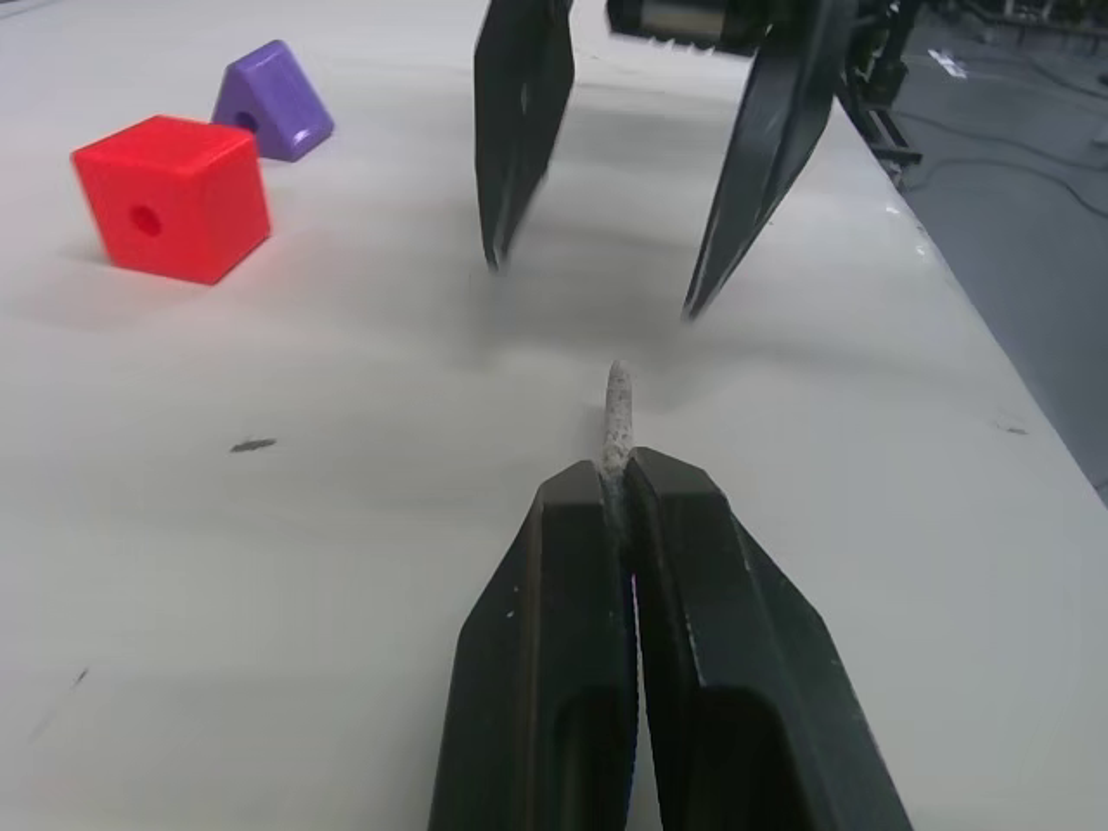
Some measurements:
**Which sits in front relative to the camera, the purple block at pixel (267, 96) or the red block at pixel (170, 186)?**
red block

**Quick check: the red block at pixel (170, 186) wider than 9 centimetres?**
no

